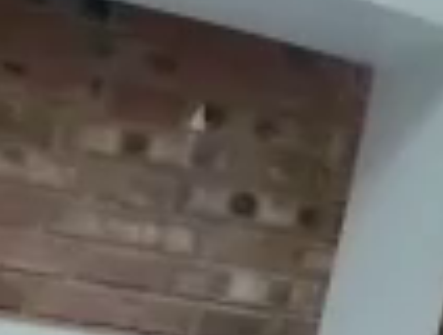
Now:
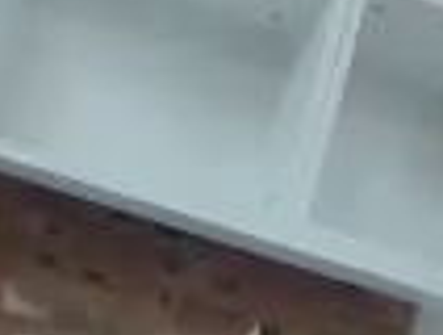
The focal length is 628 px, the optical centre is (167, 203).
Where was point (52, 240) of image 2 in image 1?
out of view
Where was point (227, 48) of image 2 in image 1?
out of view
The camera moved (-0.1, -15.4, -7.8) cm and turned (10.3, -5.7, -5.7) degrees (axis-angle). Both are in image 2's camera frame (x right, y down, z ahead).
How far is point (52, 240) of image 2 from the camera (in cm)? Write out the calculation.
In image 1: out of view, so can't triangulate
Depth by eye ~ 92.7 cm
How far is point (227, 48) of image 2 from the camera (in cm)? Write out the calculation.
In image 1: out of view, so can't triangulate
Depth by eye ~ 88.9 cm
